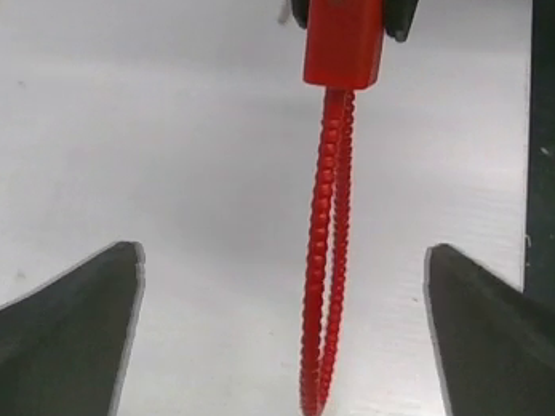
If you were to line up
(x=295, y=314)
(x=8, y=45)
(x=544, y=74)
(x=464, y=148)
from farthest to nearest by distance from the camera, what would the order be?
(x=8, y=45) → (x=544, y=74) → (x=464, y=148) → (x=295, y=314)

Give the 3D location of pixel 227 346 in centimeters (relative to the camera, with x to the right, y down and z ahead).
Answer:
(-2.2, 6.1, 27.9)

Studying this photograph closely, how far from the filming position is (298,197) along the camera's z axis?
312 millimetres

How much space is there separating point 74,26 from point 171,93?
94mm

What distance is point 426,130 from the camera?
0.32m

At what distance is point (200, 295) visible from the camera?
0.963ft

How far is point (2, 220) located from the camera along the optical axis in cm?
32.9

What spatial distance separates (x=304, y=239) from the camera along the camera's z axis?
30.0cm

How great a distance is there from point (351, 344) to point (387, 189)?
80 millimetres

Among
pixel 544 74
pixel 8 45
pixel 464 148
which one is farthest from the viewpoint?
pixel 8 45

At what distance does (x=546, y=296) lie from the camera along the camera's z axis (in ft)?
0.94

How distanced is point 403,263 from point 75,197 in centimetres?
17.3

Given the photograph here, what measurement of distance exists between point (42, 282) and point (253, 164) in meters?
0.12

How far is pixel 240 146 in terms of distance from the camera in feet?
1.09

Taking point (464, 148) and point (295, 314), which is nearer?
point (295, 314)

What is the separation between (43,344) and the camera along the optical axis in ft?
0.32

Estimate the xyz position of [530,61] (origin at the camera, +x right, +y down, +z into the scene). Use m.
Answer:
(0.139, -0.081, 0.334)

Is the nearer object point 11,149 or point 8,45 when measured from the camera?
point 11,149

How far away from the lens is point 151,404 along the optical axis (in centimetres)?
27.2

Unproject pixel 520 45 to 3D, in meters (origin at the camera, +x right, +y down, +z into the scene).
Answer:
(0.136, -0.091, 0.340)

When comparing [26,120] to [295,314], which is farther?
[26,120]

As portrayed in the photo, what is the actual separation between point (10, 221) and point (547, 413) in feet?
0.99

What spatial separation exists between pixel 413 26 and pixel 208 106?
128 millimetres
